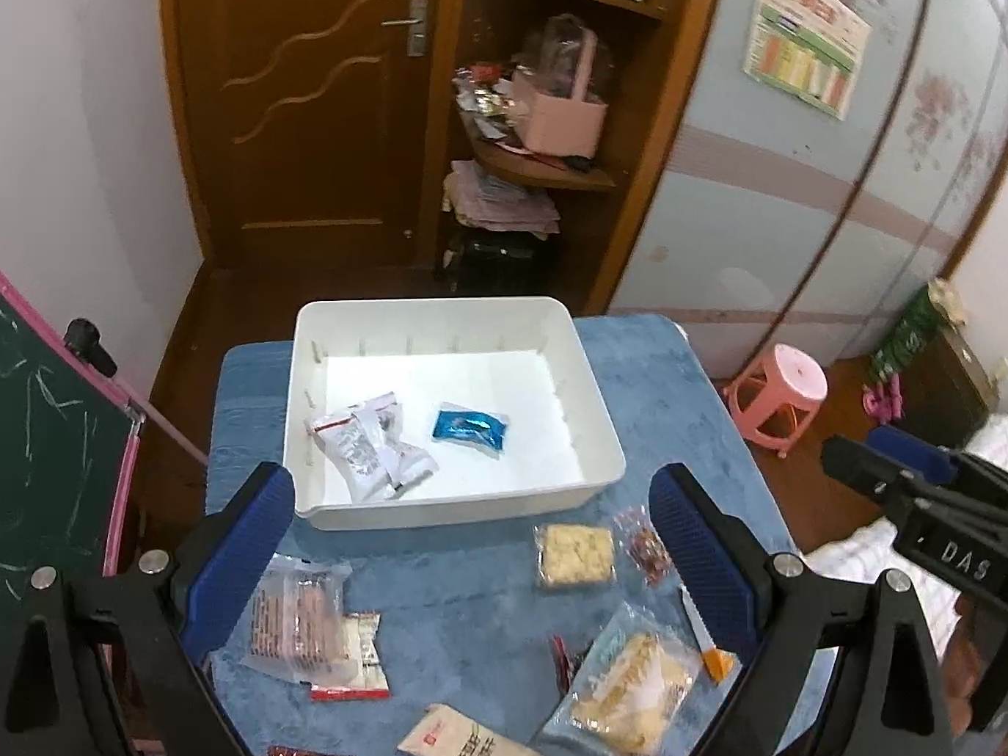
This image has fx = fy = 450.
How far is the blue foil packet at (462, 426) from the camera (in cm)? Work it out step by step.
True size ≈ 8.0 cm
Edges: (436, 418), (504, 439)
Size in pixels = √((504 − 436)² + (439 − 418)²) = 71 px
Distance = focal length × true size / size in pixels = 450 × 8.0 / 71 = 50.7 cm
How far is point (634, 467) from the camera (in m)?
0.50
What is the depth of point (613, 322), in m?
0.66
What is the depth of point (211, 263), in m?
1.56
